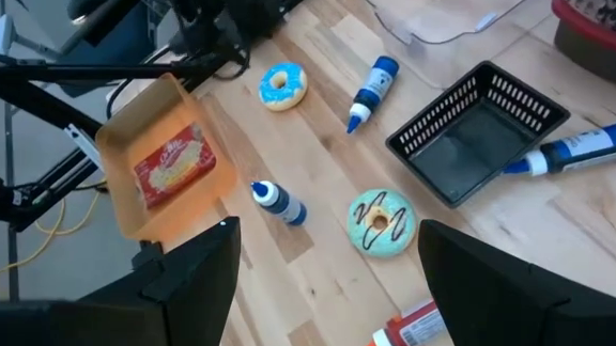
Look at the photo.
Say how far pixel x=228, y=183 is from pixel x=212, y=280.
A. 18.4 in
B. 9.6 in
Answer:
A. 18.4 in
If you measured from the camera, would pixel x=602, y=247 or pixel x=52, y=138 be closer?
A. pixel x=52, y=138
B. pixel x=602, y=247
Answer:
B. pixel x=602, y=247
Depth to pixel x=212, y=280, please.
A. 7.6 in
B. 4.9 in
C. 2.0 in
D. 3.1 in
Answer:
D. 3.1 in
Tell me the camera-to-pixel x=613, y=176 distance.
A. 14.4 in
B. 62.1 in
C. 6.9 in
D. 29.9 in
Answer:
A. 14.4 in
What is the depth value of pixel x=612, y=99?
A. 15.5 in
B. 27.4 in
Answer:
A. 15.5 in
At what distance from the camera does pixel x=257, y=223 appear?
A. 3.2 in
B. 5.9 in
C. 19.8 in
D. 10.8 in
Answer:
C. 19.8 in
